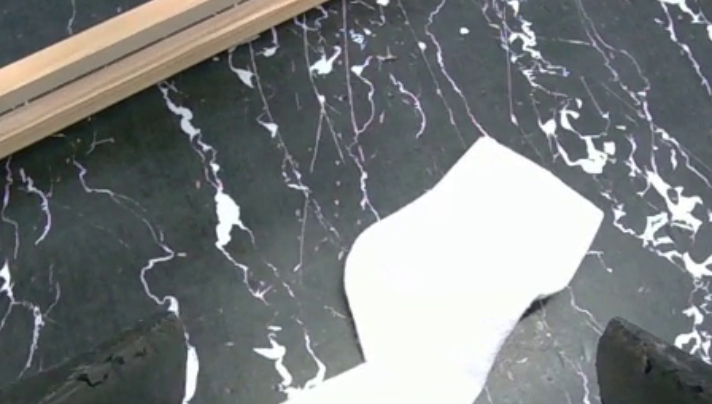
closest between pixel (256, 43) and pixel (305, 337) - pixel (305, 337)
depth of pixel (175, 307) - 315 mm
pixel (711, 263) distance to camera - 337 mm
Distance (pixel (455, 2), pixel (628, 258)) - 174 mm
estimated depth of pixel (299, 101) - 365 mm
